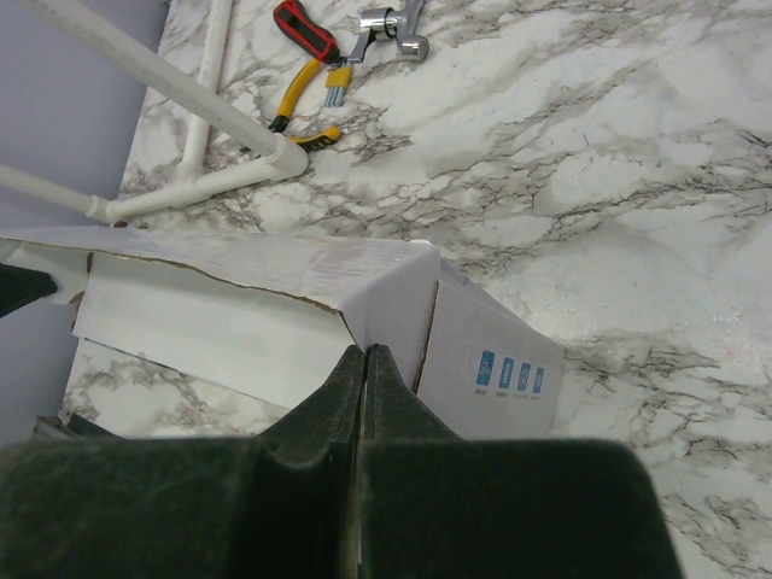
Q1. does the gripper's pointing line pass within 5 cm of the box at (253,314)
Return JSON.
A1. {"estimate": false}

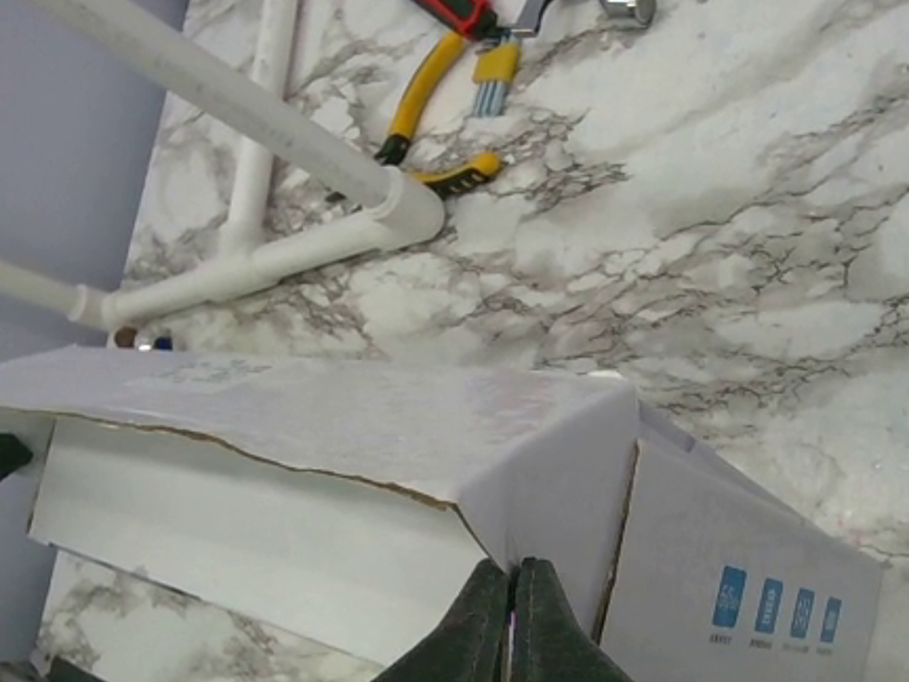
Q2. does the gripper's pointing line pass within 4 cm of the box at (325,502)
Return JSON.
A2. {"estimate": false}

